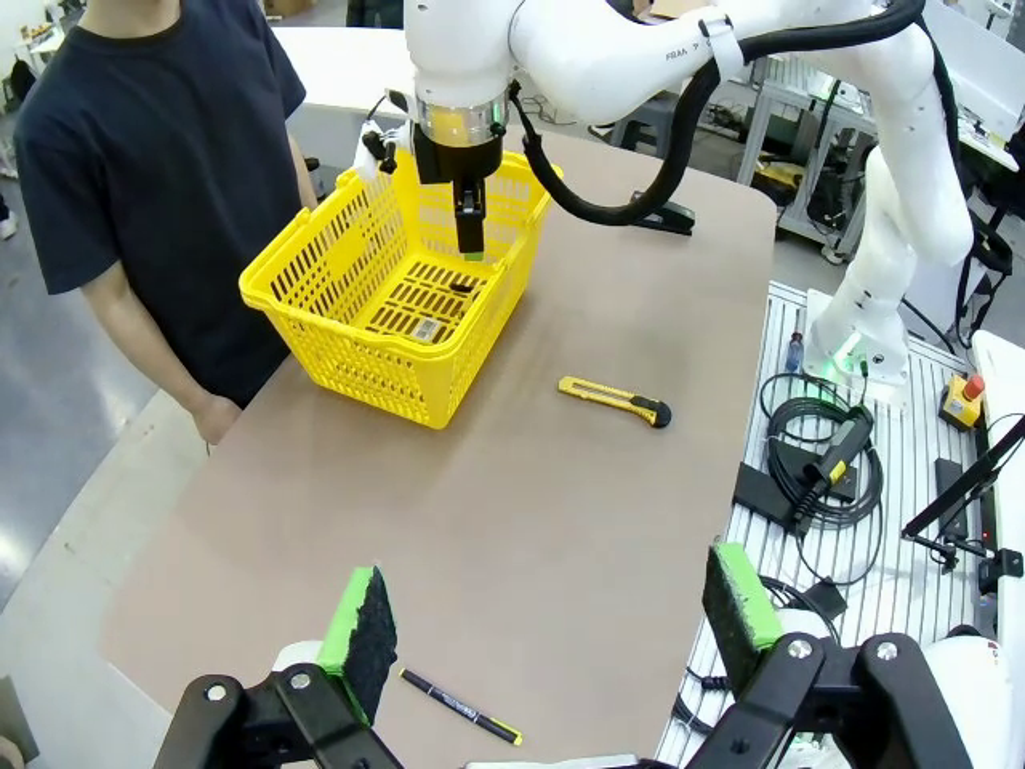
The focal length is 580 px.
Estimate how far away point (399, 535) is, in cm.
60.0
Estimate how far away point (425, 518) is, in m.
0.614
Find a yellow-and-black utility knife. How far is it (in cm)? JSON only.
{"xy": [649, 409], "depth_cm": 69.5}
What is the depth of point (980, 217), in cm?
172.1
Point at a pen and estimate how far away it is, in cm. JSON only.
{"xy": [489, 724], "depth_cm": 47.6}
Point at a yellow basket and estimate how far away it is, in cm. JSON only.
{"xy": [446, 305], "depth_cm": 79.9}
